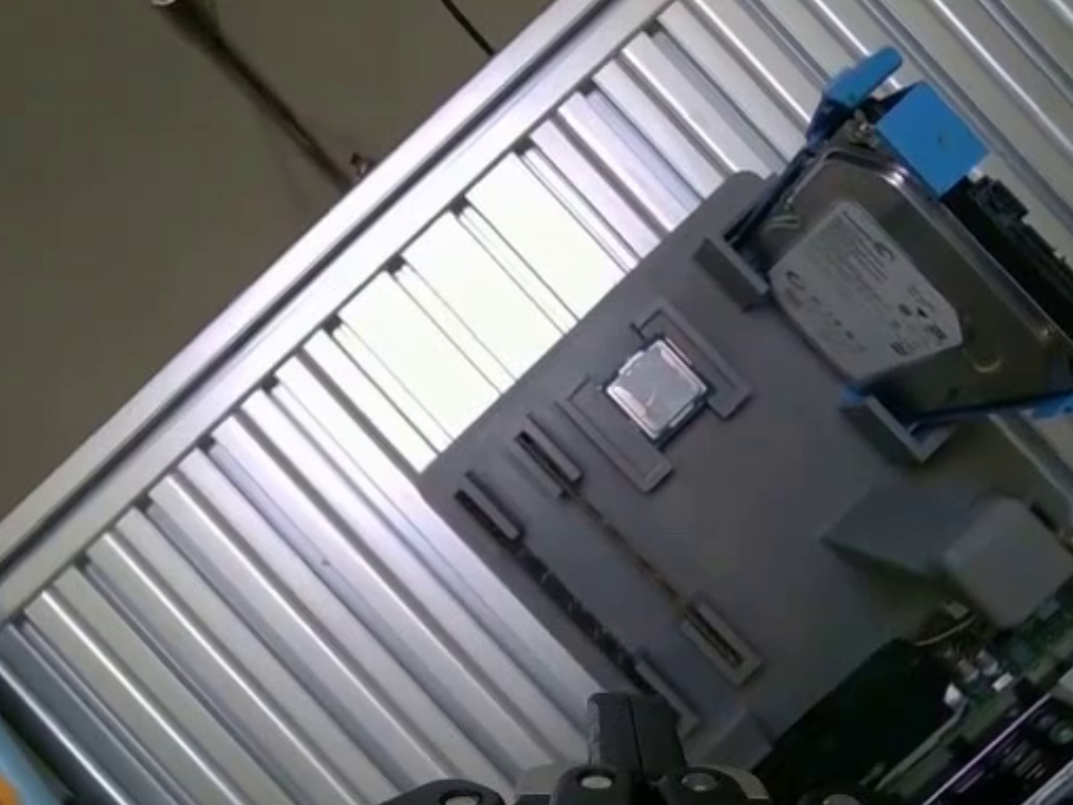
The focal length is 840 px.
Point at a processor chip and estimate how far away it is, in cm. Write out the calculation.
Location: (657, 389)
Edges: (628, 360), (688, 420)
Size in pixels = √((688 − 628)² + (420 − 360)²) = 85 px
Physical size ≈ 3.6 cm
Depth = focal length × physical size ÷ size in pixels = 840 × 3.6 ÷ 85 = 35.6 cm
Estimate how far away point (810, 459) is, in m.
0.369
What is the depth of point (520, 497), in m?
0.370
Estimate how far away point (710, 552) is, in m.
0.370
